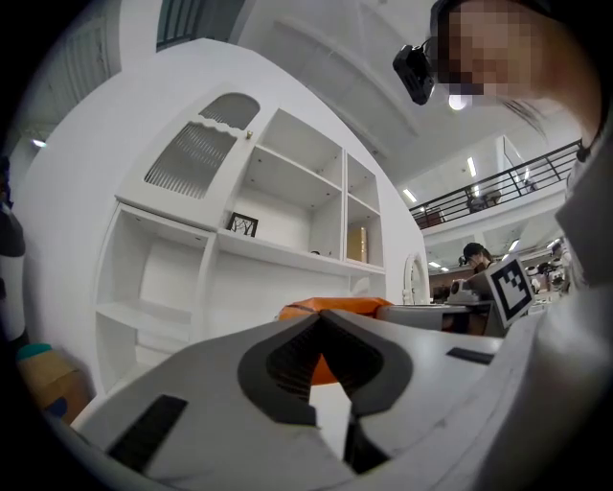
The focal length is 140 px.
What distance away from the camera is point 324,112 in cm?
121.6

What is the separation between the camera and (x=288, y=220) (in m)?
0.692

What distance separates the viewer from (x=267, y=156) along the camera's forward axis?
1.484ft

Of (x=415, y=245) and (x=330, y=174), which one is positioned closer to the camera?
(x=330, y=174)

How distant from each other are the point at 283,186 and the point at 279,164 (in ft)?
0.394

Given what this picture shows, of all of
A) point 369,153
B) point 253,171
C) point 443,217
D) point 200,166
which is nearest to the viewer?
point 200,166

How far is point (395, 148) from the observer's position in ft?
11.617

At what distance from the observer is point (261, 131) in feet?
1.396

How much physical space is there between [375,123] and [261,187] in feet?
14.075

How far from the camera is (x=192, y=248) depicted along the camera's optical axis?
0.438 metres

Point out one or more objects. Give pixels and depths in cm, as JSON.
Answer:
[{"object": "pack", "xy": [355, 305], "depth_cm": 15.9}]

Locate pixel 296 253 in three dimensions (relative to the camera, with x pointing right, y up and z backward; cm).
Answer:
(-4.5, -3.2, -42.0)

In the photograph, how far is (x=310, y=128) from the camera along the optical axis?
0.601 metres

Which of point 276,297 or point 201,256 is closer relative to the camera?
point 201,256

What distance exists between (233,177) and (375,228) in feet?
2.238

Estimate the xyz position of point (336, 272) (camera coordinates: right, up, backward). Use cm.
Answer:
(12.0, -14.5, -68.3)

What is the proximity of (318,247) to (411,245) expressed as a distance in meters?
1.442

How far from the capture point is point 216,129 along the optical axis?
336 millimetres
